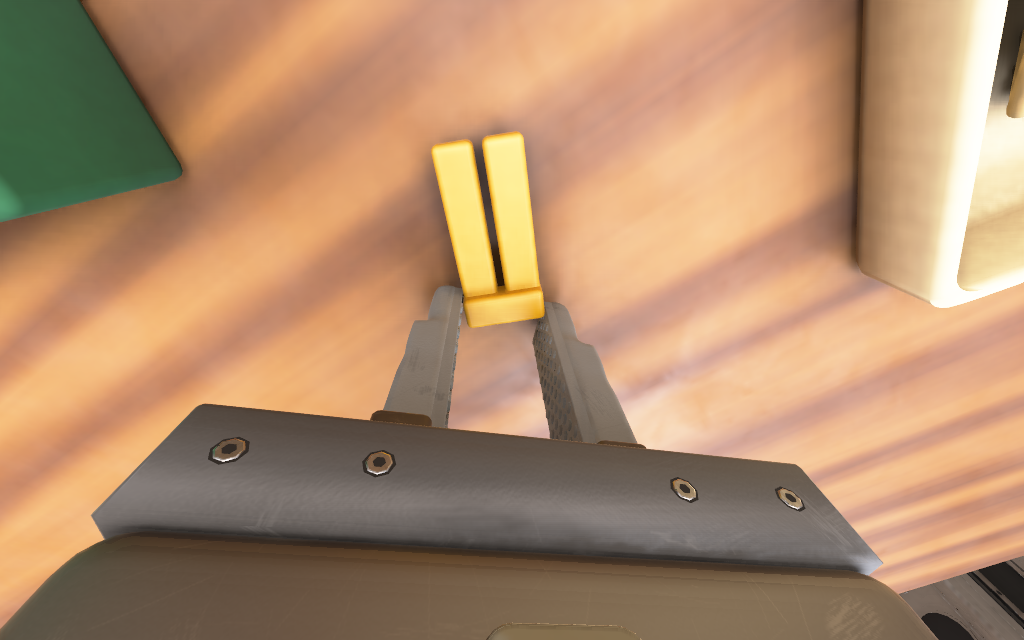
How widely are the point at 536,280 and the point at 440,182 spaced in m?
0.047

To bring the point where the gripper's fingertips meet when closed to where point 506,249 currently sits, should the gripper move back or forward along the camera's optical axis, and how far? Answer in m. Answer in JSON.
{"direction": "back", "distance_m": 0.022}

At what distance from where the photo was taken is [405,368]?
0.096 metres

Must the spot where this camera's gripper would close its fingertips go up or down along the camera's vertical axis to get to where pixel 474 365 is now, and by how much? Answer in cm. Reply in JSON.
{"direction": "down", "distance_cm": 2.3}

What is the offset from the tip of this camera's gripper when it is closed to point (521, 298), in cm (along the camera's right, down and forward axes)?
(0.9, -0.6, -1.7)

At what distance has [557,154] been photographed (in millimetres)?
129

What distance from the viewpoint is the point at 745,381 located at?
186 millimetres

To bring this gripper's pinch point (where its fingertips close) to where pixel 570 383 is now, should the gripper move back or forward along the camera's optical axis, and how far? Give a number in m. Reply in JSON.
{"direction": "back", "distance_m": 0.047}

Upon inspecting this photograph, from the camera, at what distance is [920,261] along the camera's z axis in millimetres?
125

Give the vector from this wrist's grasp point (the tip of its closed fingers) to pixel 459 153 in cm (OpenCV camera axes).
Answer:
(-1.1, -4.9, -3.8)

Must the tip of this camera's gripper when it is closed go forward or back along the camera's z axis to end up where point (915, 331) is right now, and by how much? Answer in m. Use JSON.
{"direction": "forward", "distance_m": 0.024}

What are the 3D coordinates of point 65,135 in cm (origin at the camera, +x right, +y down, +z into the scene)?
(-10.9, -4.5, 9.0)

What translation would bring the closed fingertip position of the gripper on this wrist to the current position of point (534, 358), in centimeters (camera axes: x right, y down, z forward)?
(1.6, 2.0, 1.9)

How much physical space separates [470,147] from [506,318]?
2.34 inches

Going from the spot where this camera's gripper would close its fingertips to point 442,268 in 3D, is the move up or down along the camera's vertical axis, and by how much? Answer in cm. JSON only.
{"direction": "up", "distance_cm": 1.9}

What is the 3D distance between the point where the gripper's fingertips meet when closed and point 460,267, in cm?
2.9

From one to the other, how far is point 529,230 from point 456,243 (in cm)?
2.6

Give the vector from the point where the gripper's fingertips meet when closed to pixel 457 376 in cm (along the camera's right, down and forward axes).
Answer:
(-2.0, 2.8, 2.2)

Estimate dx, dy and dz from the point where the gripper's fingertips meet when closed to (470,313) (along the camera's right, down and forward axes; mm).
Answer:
(-10, -1, -15)

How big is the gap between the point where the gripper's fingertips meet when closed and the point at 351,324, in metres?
0.063
